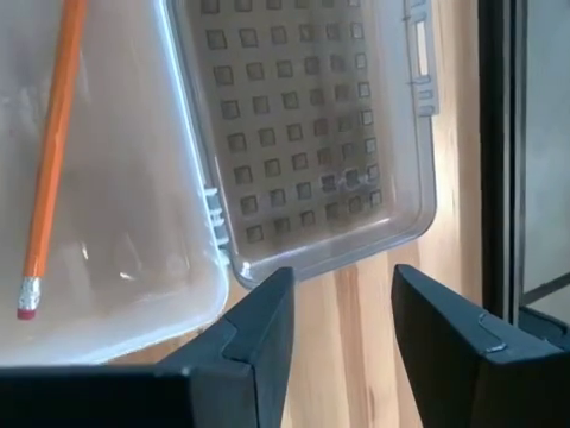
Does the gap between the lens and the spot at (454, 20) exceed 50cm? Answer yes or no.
no
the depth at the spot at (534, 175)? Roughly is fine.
~175cm
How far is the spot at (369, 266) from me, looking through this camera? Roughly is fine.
~27cm
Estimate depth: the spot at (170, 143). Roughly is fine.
~19cm
